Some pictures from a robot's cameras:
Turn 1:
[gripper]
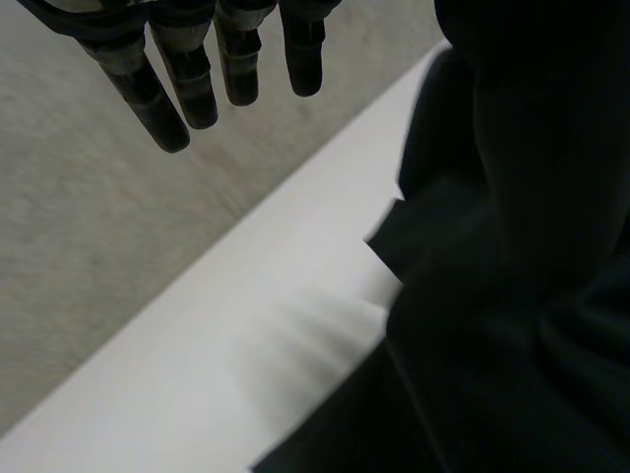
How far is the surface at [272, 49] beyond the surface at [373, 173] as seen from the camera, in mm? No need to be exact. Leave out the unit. 119
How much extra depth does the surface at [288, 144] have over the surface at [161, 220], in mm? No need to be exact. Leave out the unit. 102
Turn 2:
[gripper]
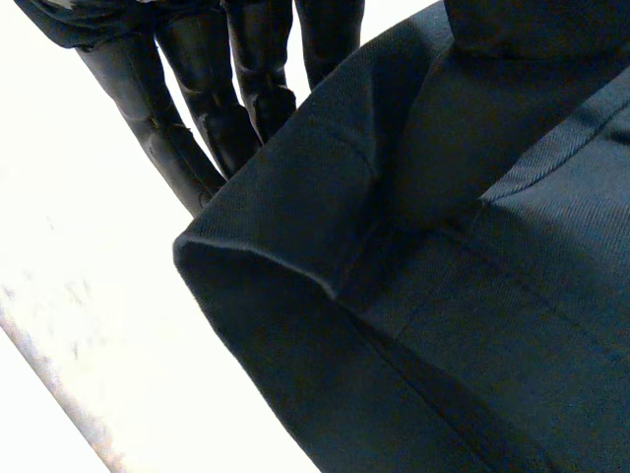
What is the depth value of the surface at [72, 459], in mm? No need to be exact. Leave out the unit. 547
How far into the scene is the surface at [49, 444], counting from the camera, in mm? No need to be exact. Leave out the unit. 535
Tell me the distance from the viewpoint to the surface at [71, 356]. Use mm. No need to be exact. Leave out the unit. 555
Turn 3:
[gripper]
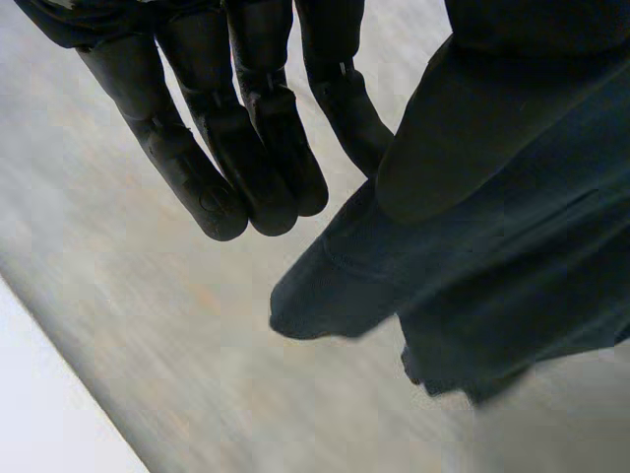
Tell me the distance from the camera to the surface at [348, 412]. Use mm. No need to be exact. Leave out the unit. 544
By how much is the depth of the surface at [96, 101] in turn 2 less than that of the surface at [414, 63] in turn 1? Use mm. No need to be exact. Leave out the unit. 291
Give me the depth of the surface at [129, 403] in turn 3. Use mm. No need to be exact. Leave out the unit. 582
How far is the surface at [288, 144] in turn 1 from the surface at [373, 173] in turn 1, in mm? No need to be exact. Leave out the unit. 223
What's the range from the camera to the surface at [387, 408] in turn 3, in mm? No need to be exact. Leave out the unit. 536
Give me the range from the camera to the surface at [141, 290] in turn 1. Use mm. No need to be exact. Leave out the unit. 589
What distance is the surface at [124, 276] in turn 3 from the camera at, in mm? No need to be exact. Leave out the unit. 616
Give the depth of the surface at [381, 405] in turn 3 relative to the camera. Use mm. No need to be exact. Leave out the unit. 539
